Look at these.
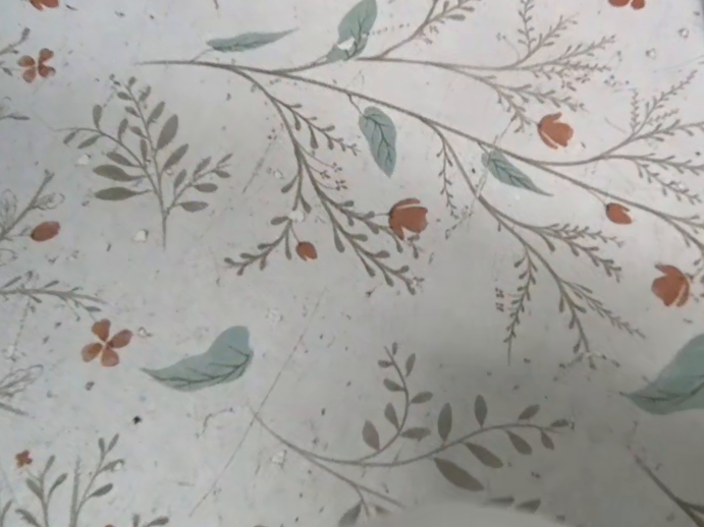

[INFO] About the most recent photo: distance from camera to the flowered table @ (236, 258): 20.1 cm
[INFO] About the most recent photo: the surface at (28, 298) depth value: 20.3 cm
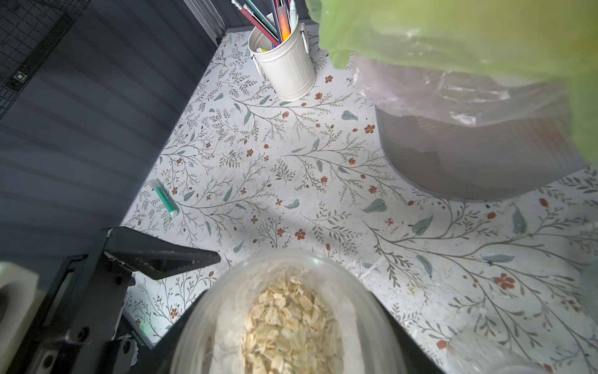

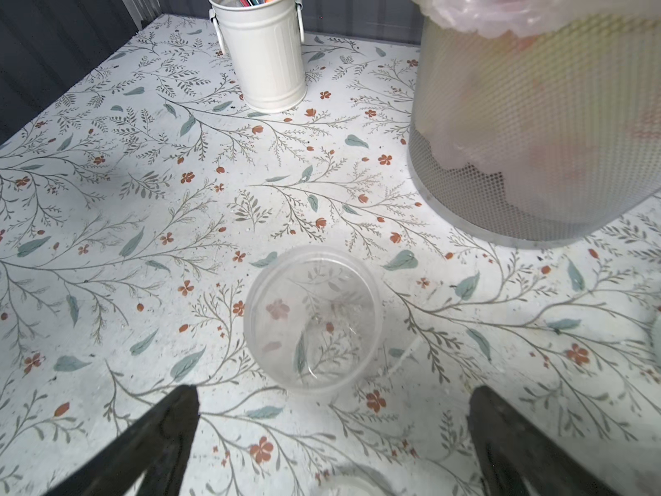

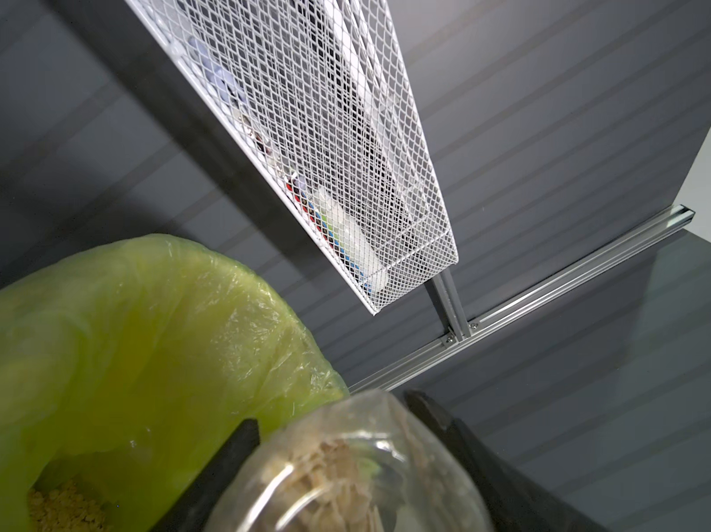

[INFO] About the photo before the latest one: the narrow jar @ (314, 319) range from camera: 24.4 cm
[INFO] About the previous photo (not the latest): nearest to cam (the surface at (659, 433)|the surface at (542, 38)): the surface at (542, 38)
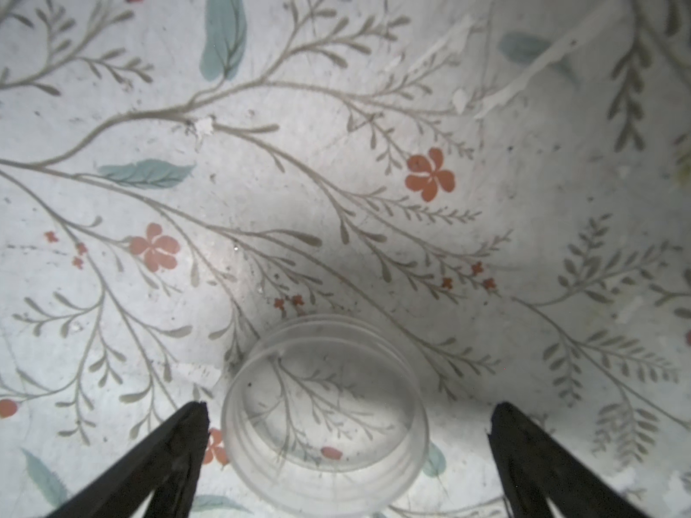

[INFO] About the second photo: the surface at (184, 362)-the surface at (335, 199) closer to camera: the surface at (184, 362)
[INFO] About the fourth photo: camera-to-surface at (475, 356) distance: 65.3 cm
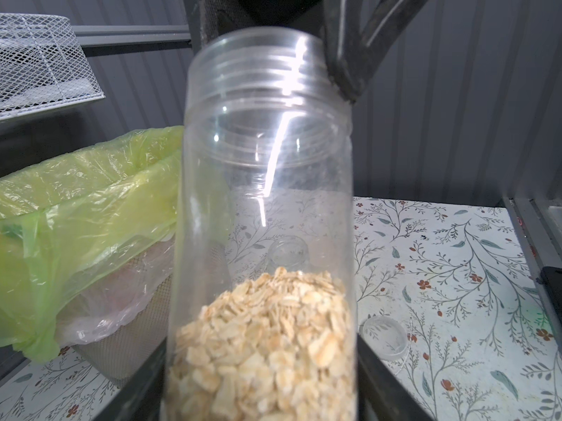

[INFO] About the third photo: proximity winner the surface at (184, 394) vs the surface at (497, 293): the surface at (184, 394)
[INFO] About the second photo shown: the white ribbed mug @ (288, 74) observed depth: 38.1 cm
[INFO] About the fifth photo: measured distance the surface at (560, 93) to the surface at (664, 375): 9.4 cm
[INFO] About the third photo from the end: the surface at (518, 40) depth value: 31.6 cm
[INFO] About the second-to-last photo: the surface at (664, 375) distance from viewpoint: 9.6 cm
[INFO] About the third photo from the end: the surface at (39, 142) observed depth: 25.2 cm
